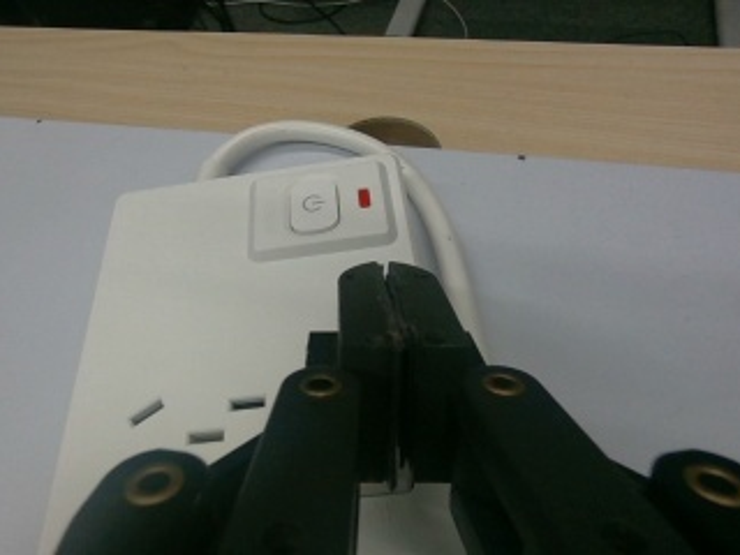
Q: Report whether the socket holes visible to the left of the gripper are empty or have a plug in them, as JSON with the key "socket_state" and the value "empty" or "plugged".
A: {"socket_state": "empty"}
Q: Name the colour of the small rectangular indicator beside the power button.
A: Red
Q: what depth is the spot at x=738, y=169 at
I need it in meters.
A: 0.190m
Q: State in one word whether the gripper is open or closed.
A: Closed
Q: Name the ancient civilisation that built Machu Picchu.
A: The Inca
